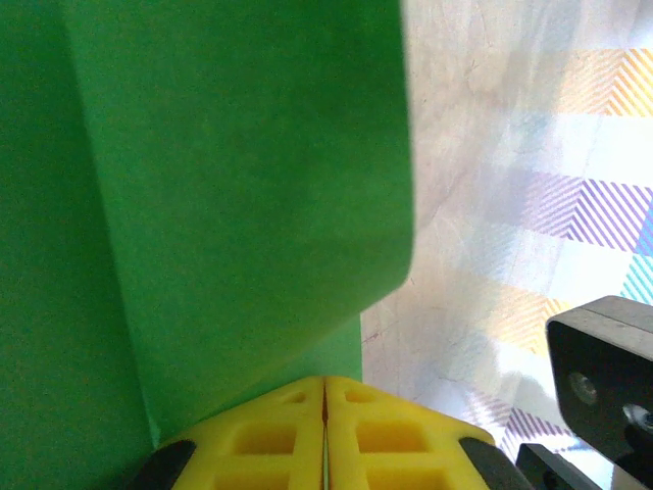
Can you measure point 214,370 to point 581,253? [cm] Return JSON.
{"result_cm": 60}
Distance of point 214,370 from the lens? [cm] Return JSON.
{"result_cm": 7}
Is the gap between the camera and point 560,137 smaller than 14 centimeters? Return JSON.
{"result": false}
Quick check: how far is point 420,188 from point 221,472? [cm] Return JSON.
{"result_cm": 9}
